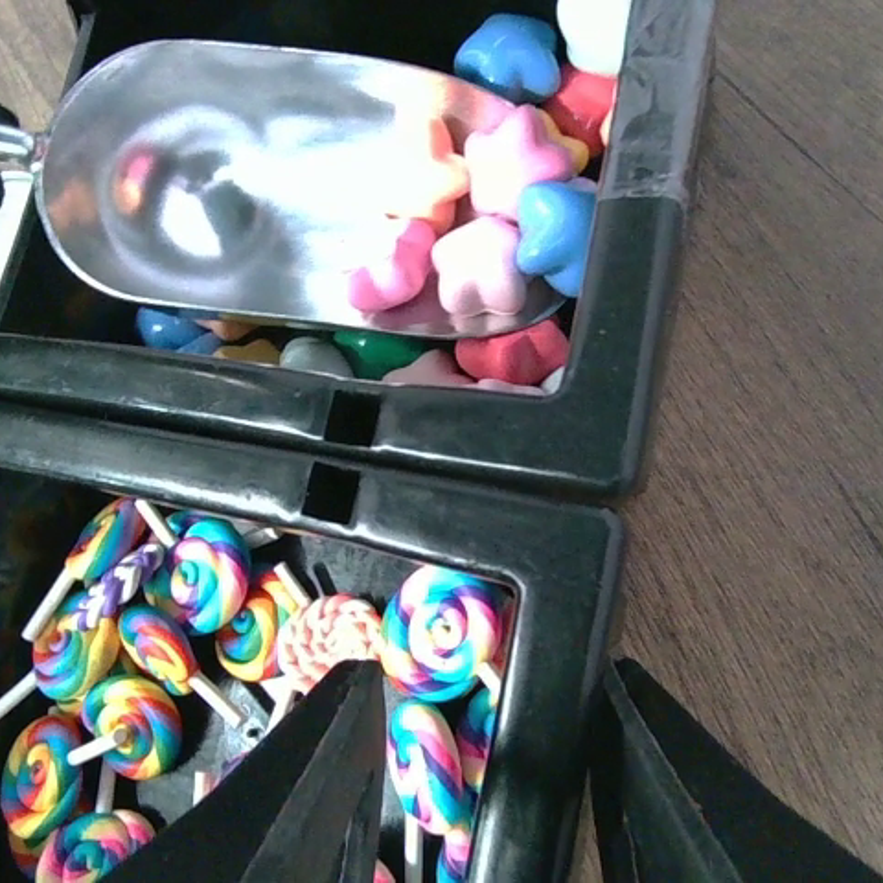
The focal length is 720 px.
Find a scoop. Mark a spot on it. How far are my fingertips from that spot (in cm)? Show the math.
Where the fingertips would meet: at (484, 700), depth ≈ 9.5 cm
Scoop: at (208, 173), depth ≈ 15.7 cm
Forward = object depth − fingertip depth = 15.7 − 9.5 = 6.2 cm
Right of the fingertips ≈ -6.0 cm
Down from the fingertips ≈ -9.3 cm
Total distance = √(forward² + right² + down²) = √(6.2² + (-6.0)² + (-9.3)²) = 12.7 cm
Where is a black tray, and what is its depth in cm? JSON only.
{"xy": [569, 442], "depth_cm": 8.3}
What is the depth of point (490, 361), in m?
0.149
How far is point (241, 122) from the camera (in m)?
0.156
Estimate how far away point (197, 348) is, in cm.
16.2
